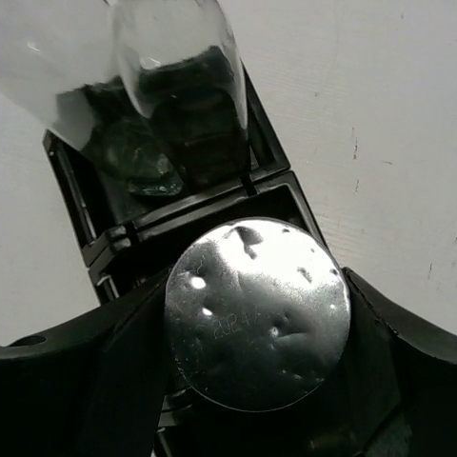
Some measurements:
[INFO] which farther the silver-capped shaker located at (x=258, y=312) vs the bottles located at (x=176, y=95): the bottles
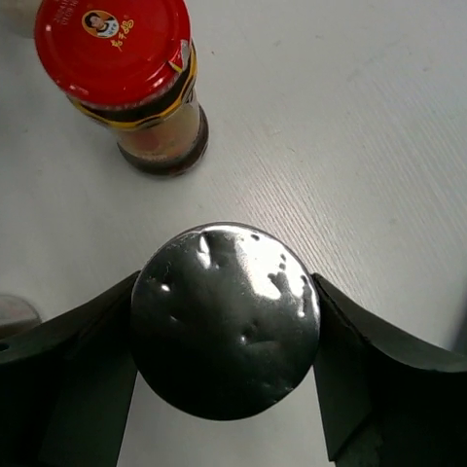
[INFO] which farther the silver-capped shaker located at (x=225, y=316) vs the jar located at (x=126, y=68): the jar
